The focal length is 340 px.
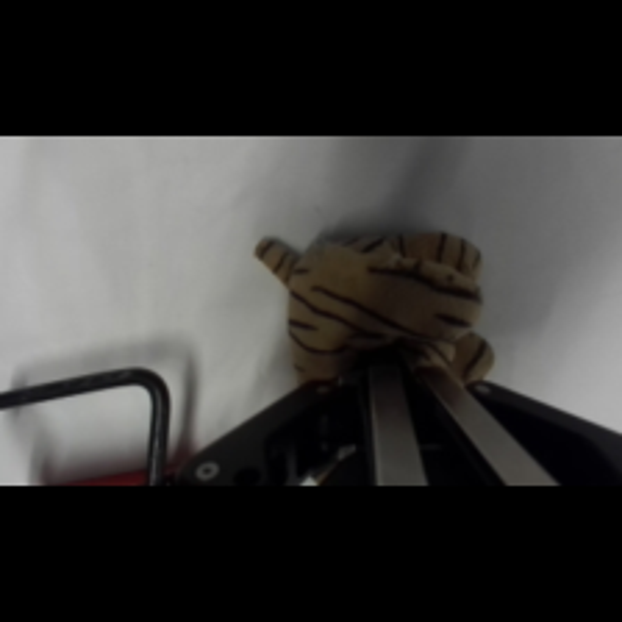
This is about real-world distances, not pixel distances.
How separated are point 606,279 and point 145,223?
22.8 centimetres

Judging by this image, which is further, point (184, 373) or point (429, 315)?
point (184, 373)

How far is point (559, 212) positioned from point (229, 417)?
0.195 m

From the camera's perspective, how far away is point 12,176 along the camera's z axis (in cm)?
15.6

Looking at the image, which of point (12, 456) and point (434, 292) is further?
point (12, 456)

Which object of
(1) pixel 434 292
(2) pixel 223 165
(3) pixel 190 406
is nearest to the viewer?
(1) pixel 434 292

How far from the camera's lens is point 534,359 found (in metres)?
0.175

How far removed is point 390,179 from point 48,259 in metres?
0.169

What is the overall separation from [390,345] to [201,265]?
0.098 meters

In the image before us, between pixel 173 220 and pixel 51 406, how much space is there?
4.77 inches

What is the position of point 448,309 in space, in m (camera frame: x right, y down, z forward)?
(0.052, -0.002, 0.129)

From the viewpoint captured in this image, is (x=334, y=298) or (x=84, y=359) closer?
(x=334, y=298)

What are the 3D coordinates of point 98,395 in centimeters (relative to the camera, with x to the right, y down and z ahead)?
(-11.4, 4.3, 17.9)

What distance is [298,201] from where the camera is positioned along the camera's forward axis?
159 millimetres

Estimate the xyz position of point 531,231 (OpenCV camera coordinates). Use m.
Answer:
(0.107, -0.041, 0.163)

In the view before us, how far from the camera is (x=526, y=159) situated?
15.7 cm

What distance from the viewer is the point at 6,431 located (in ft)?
0.598

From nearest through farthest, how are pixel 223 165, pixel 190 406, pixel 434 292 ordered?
pixel 434 292 < pixel 223 165 < pixel 190 406

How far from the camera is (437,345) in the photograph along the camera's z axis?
13.4 cm

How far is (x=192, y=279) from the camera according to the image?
166 mm

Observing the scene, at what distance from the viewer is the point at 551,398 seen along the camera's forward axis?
0.180 m

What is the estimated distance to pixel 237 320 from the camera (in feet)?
0.557

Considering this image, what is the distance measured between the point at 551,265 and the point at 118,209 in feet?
0.696
